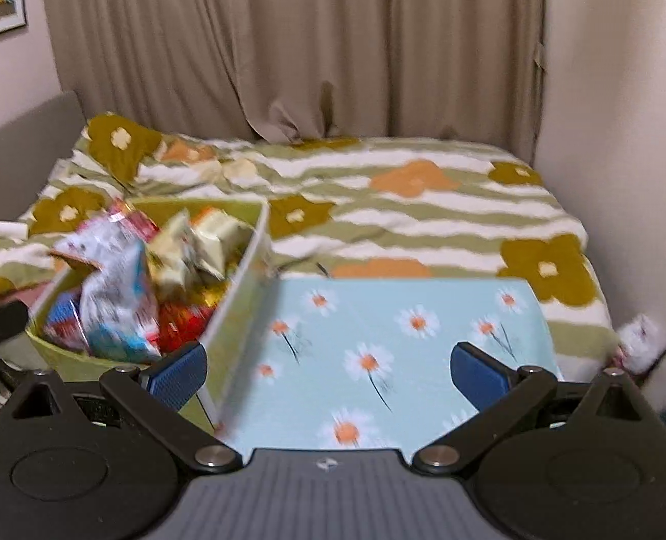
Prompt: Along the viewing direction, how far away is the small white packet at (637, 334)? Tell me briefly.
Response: Looks like 74.0 cm.

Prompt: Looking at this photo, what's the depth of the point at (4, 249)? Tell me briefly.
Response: Maybe 80.2 cm.

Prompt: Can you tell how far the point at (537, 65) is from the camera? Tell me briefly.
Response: That's 120.6 cm.

